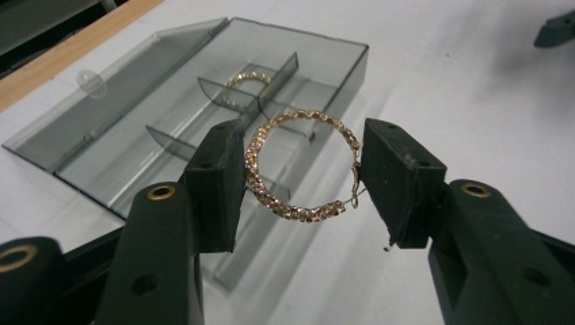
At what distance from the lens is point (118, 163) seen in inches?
8.89

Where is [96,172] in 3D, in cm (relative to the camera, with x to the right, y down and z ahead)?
(-14.6, 0.7, 22.3)

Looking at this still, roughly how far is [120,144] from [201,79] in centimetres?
8.5

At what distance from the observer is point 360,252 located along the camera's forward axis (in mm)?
169

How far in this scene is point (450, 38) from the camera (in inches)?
11.02

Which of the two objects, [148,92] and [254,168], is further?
[148,92]

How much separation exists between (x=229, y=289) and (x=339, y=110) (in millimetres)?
137

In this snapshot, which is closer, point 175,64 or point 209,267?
point 209,267

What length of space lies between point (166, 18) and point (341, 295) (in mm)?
365

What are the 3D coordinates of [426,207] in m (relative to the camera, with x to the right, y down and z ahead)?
(0.033, 0.011, 0.071)

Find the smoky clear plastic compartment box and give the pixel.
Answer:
[122, 127]

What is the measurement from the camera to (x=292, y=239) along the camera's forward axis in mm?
177

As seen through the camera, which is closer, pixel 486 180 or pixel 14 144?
pixel 486 180

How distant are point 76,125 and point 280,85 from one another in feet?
0.60

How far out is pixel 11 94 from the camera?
325mm

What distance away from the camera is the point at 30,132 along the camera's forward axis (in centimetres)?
25.7

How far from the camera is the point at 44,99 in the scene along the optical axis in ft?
0.93

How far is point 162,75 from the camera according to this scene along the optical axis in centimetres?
21.2
